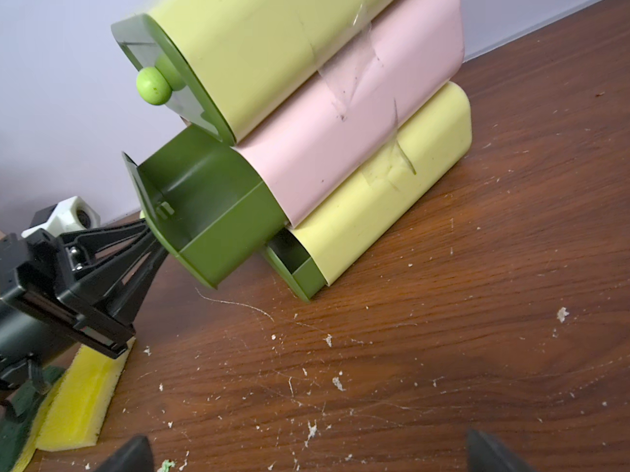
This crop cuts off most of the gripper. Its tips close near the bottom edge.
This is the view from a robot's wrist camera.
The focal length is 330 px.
Operator: How far is the yellow sponge located at (77,410) from where the picture was taken? Roughly is fine.
Robot: 35 centimeters.
Operator: How far must the arm move sideways so the gripper is aligned with the yellow sponge located at (77,410)? Roughly is fine.
Robot: 24 centimeters left.
